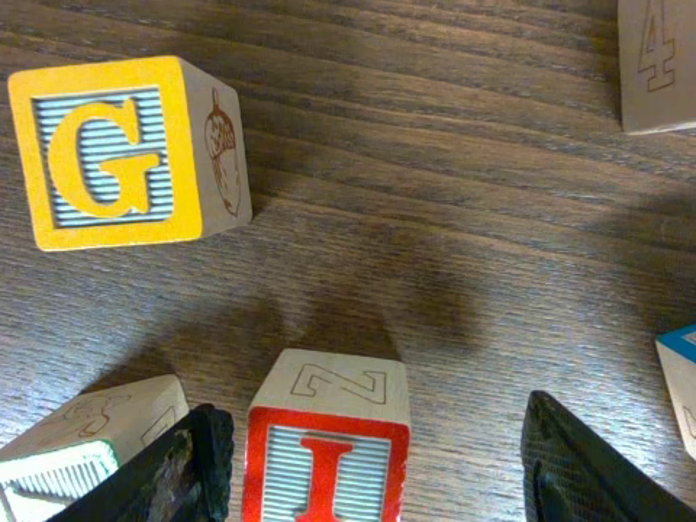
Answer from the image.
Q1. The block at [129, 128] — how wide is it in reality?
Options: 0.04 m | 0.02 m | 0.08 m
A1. 0.04 m

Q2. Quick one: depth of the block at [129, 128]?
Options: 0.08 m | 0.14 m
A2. 0.08 m

